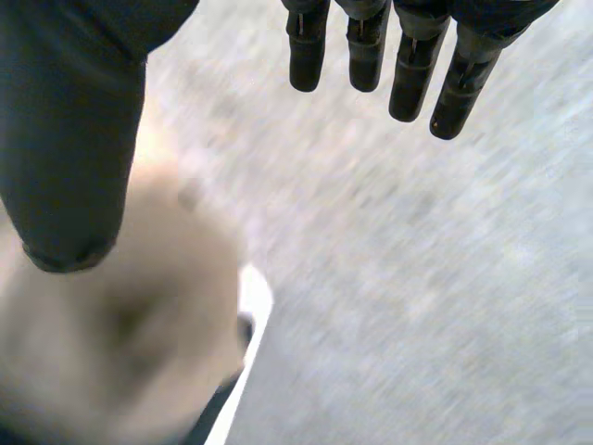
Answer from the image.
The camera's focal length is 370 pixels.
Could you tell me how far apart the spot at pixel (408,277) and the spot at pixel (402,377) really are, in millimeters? It comes to 179 mm.
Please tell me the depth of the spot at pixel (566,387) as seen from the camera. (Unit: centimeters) It's roughly 57.2 cm from the lens.
